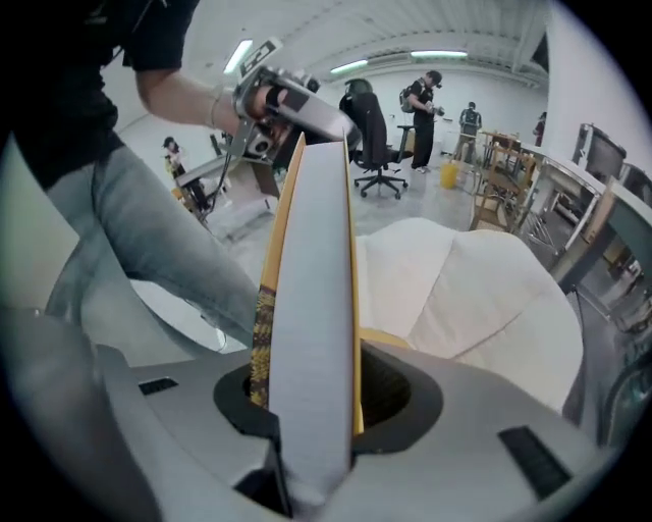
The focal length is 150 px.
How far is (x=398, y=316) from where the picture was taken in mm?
418

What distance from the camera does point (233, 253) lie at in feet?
4.351

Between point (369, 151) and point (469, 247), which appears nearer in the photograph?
point (469, 247)

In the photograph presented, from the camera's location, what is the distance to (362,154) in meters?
1.371

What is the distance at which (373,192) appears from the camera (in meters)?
1.807

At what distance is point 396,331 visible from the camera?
1.444ft

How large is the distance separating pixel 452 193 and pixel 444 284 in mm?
2044

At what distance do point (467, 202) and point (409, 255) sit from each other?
1875 millimetres

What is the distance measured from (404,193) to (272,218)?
1609mm

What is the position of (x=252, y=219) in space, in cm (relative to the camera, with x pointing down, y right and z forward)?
(-53.3, -93.8, 172.2)

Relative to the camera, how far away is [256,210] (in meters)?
1.891

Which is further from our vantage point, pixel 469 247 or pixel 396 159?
pixel 396 159

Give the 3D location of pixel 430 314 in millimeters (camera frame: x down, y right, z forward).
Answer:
(141, 280, 371)

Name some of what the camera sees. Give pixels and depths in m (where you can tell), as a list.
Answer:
- office chair [366,134]: 1.096 m
- book [312,305]
- cushion [479,297]

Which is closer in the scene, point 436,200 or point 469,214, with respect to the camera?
point 469,214

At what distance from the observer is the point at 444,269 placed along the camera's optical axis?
348 millimetres

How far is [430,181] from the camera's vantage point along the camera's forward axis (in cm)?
188.1

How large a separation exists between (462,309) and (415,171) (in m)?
2.848
